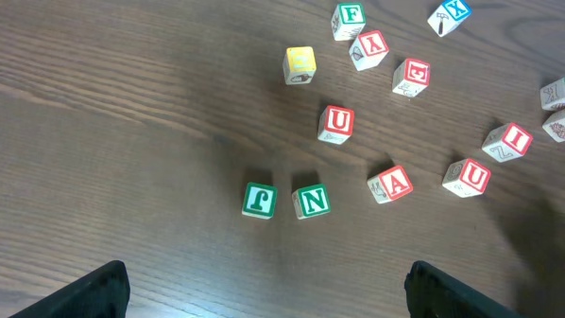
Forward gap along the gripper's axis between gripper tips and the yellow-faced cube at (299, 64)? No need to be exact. 29 cm
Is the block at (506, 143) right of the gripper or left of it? right
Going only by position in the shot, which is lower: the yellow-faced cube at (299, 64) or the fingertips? the fingertips
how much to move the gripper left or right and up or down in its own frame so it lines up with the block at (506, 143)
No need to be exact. 28 cm right, then 5 cm down
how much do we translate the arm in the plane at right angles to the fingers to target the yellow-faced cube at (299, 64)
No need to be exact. 4 cm right, then 3 cm up
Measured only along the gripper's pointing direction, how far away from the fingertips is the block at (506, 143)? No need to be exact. 25 cm
